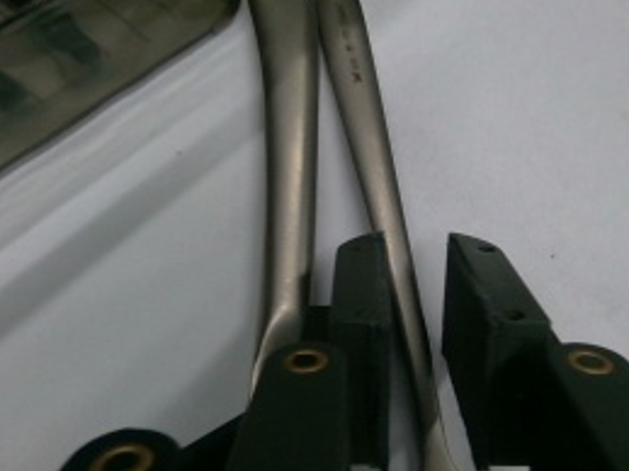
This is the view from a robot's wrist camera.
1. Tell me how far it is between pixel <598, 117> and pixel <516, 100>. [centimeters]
2.4 cm
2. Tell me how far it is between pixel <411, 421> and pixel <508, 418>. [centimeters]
3.0 cm
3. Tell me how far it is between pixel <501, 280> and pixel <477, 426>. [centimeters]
2.3 cm
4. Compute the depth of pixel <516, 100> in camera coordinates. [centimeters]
14.1 cm
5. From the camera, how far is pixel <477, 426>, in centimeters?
7.8 cm
